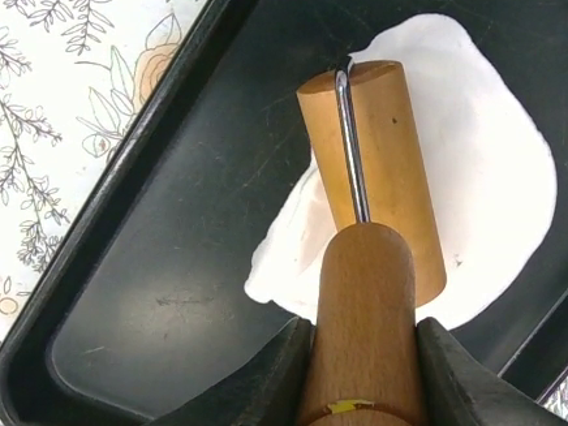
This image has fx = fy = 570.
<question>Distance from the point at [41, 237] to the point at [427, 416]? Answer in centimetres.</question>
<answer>18.6cm.</answer>
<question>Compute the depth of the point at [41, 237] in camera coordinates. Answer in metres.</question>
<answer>0.241m.</answer>
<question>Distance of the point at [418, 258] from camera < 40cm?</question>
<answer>Yes.</answer>
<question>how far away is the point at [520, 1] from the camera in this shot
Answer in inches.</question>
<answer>9.2in.</answer>
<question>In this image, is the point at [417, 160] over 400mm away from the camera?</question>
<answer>No.</answer>
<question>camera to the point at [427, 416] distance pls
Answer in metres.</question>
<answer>0.107m.</answer>
